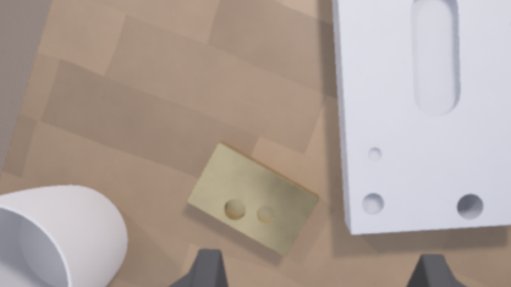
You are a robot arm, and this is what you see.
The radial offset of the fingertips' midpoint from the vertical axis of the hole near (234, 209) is 6.2 cm.
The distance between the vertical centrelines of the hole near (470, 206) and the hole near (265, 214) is 15.8 cm.
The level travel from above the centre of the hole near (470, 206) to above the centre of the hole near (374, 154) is 8.4 cm.
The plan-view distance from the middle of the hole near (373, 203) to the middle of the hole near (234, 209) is 11.0 cm.
